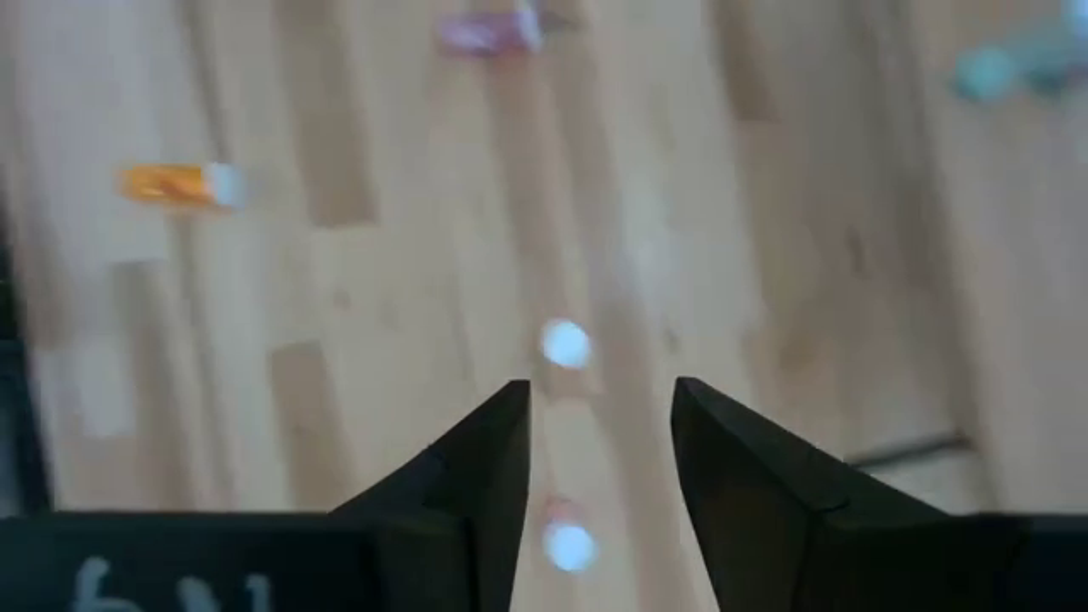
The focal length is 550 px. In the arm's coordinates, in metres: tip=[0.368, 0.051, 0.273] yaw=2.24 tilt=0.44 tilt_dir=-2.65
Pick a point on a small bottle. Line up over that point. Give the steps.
Small bottle: pixel (179, 186)
Spot straight below the gripper: (534, 365)
Gap right in the image ≈ -0.232 m
Gap up in the image ≈ 0.115 m
Image right, in the arm's axes = (cos(yaw), sin(yaw)) = (cos(2.24), sin(2.24)) = (-0.620, 0.784)
Image up, in the arm's axes = (-sin(yaw), cos(yaw)) = (-0.784, -0.620)
Move = gap right × image right + gap up × image up = -0.232 × (-0.620, 0.784) + 0.115 × (-0.784, -0.620) = (0.054, -0.253) m
New position = tip + move = (0.368, 0.051) + (0.054, -0.253) = (0.422, -0.202) m
Length of the move = √(0.054² + (-0.253)²) = 0.259 m
Lined up before the move (within 0.02 m)? 0.259 ≥ 0.02, so no
